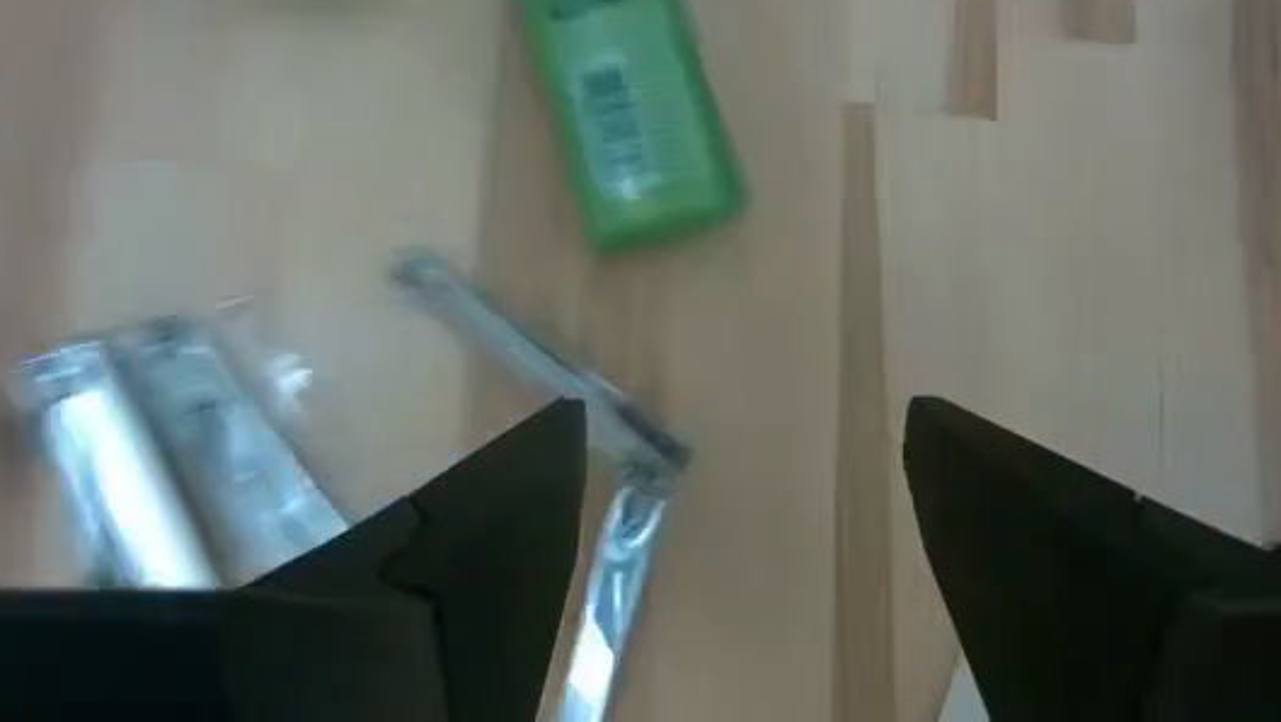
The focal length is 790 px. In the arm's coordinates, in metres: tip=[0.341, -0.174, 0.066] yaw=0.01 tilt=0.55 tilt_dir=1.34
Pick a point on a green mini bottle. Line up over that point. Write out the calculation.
Green mini bottle: at (609, 20)
Where the gripper would land: (680, 435)
Gap right in the image ≈ -0.020 m
Gap up in the image ≈ 0.089 m
Image right, in the arm's axes = (cos(yaw), sin(yaw)) = (cos(0.01), sin(0.01)) = (1.000, 0.010)
Image up, in the arm's axes = (-sin(yaw), cos(yaw)) = (-0.010, 1.000)
Move = gap right × image right + gap up × image up = -0.020 × (1.000, 0.010) + 0.089 × (-0.010, 1.000) = (-0.021, 0.089) m
New position = tip + move = (0.341, -0.174) + (-0.021, 0.089) = (0.320, -0.085) m
Distance to move = √((-0.021)² + 0.089²) = 0.091 m
Lined up to begin with (within 0.02 m)? 0.091 ≥ 0.02, so no
